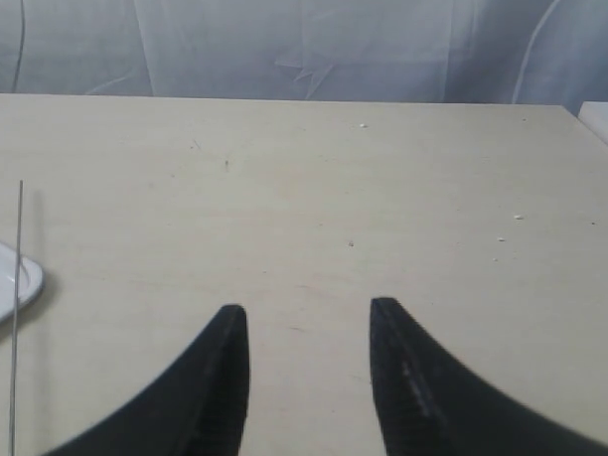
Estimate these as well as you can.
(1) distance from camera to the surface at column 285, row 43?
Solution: 688 millimeters
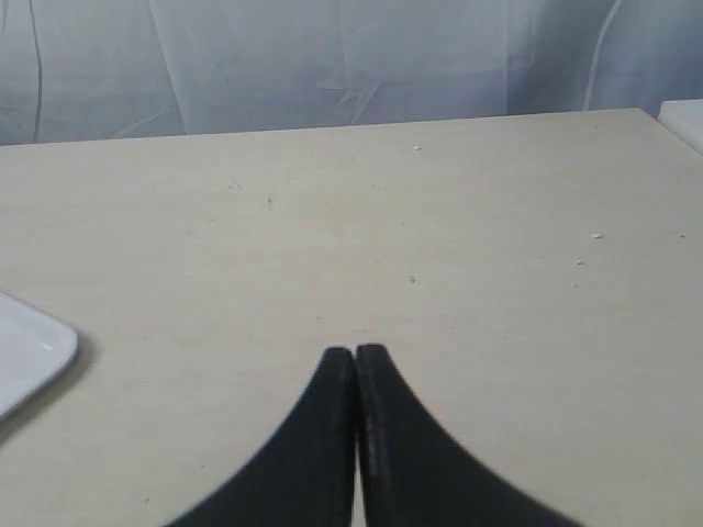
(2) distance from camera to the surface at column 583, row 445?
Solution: 289 millimeters
